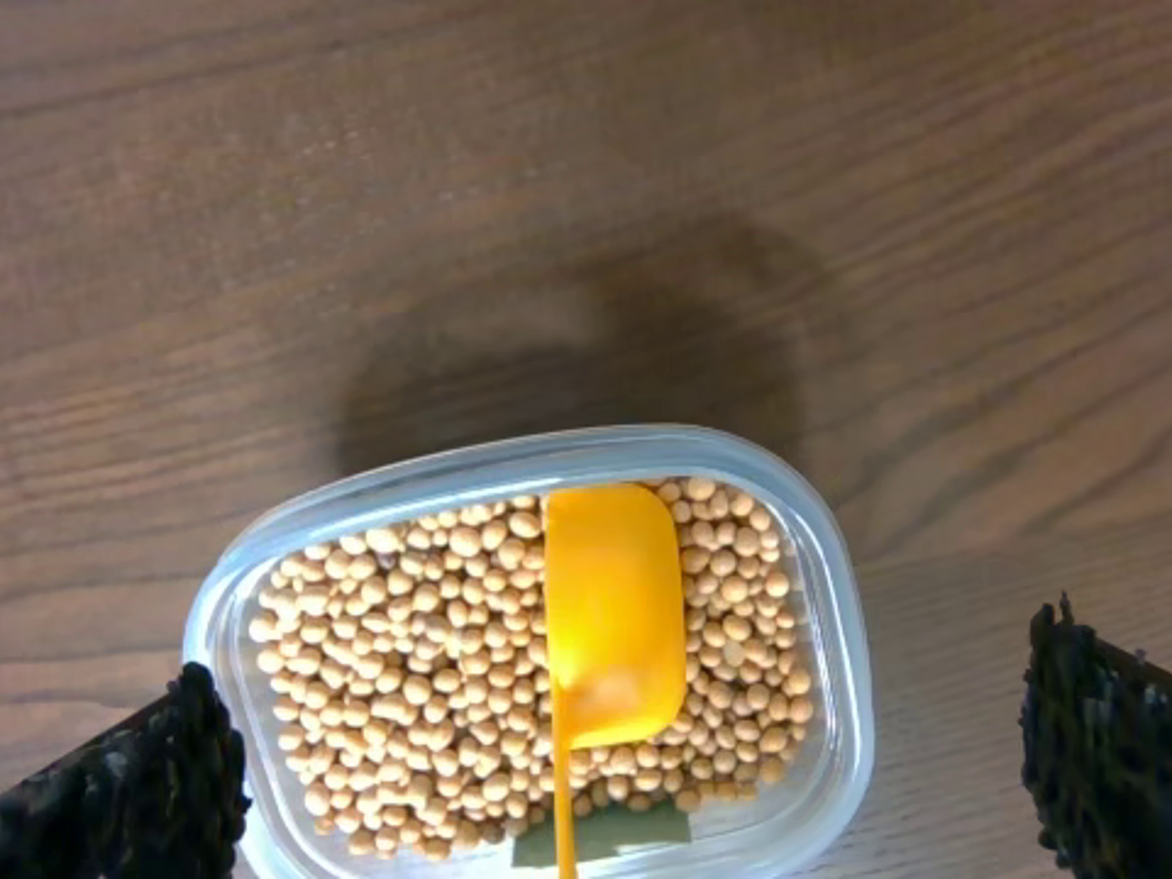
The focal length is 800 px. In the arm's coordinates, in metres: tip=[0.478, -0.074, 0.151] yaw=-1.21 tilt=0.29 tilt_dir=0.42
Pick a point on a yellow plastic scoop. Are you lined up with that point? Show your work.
Yellow plastic scoop: at (611, 550)
Where the gripper would land: (609, 531)
Offset right in the picture ≈ 0.000 m
Offset up in the picture ≈ -0.004 m
Picture right, in the arm's axes = (cos(yaw), sin(yaw)) = (cos(-1.21), sin(-1.21)) = (0.353, -0.936)
Picture up, in the arm's axes = (-sin(yaw), cos(yaw)) = (0.936, 0.353)
Move = offset right × picture right + offset up × picture up = 0.000 × (0.353, -0.936) + (-0.004) × (0.936, 0.353) = (-0.004, -0.001) m
New position = tip + move = (0.478, -0.074) + (-0.004, -0.001) = (0.474, -0.075) m
Distance to move = √((-0.004)² + (-0.001)²) = 0.004 m
Lined up (within 0.02 m)? 0.004 < 0.02, so yes
